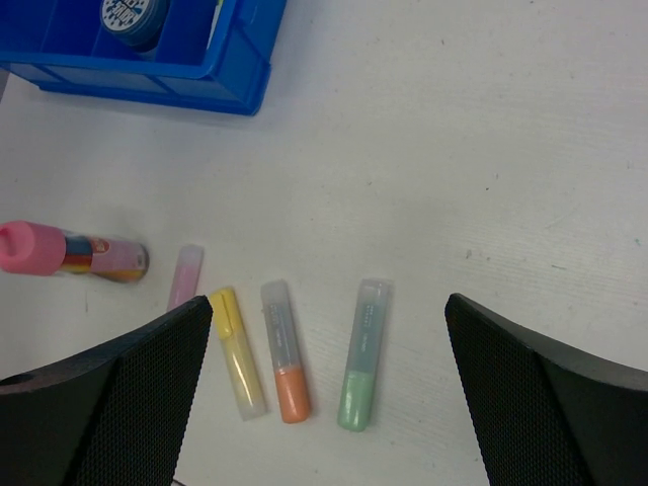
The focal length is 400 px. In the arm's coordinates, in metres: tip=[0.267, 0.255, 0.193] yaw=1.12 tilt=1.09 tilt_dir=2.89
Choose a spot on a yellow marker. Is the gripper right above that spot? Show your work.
Yellow marker: pixel (228, 321)
Where the gripper would land: (412, 308)
Offset right in the image ≈ -0.161 m
Offset up in the image ≈ -0.010 m
Image right, in the arm's axes = (cos(yaw), sin(yaw)) = (cos(1.12), sin(1.12)) = (0.436, 0.900)
Image up, in the arm's axes = (-sin(yaw), cos(yaw)) = (-0.900, 0.436)
Move = offset right × image right + offset up × image up = -0.161 × (0.436, 0.900) + (-0.010) × (-0.900, 0.436) = (-0.061, -0.149) m
New position = tip + move = (0.267, 0.255) + (-0.061, -0.149) = (0.206, 0.106) m
Distance to move = √((-0.061)² + (-0.149)²) = 0.161 m
Lined up (within 0.02 m)? 0.161 ≥ 0.02, so no
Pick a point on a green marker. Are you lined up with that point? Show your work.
Green marker: pixel (354, 414)
Where the gripper would land: (412, 308)
Offset right in the image ≈ -0.046 m
Offset up in the image ≈ -0.081 m
Image right, in the arm's axes = (cos(yaw), sin(yaw)) = (cos(1.12), sin(1.12)) = (0.436, 0.900)
Image up, in the arm's axes = (-sin(yaw), cos(yaw)) = (-0.900, 0.436)
Move = offset right × image right + offset up × image up = -0.046 × (0.436, 0.900) + (-0.081) × (-0.900, 0.436) = (0.053, -0.077) m
New position = tip + move = (0.267, 0.255) + (0.053, -0.077) = (0.320, 0.178) m
Distance to move = √(0.053² + (-0.077)²) = 0.093 m
Lined up (within 0.02 m)? 0.093 ≥ 0.02, so no
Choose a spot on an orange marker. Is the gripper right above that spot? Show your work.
Orange marker: pixel (287, 363)
Where the gripper would land: (412, 308)
Offset right in the image ≈ -0.104 m
Offset up in the image ≈ -0.045 m
Image right, in the arm's axes = (cos(yaw), sin(yaw)) = (cos(1.12), sin(1.12)) = (0.436, 0.900)
Image up, in the arm's axes = (-sin(yaw), cos(yaw)) = (-0.900, 0.436)
Move = offset right × image right + offset up × image up = -0.104 × (0.436, 0.900) + (-0.045) × (-0.900, 0.436) = (-0.005, -0.113) m
New position = tip + move = (0.267, 0.255) + (-0.005, -0.113) = (0.262, 0.142) m
Distance to move = √((-0.005)² + (-0.113)²) = 0.113 m
Lined up (within 0.02 m)? 0.113 ≥ 0.02, so no
